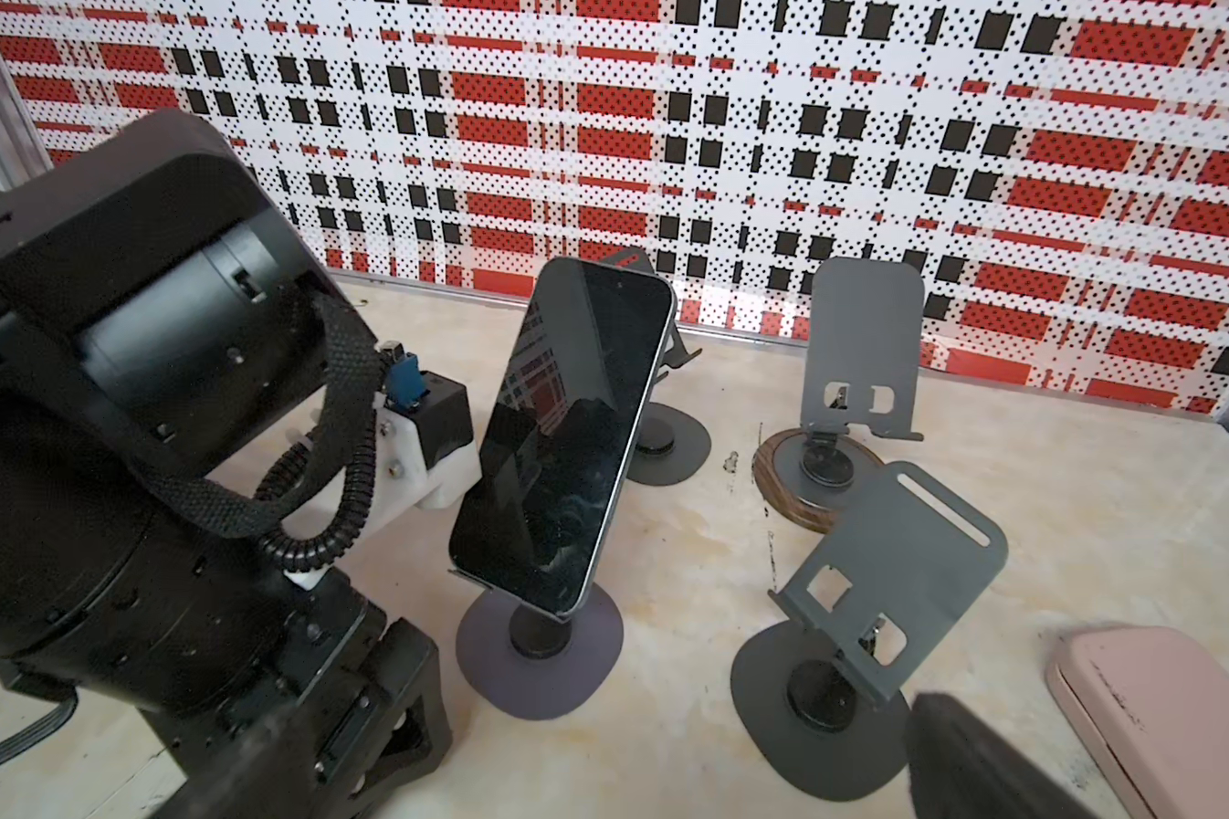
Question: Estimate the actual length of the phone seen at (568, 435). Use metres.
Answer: 0.145

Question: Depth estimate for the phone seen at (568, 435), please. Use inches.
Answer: 10.8

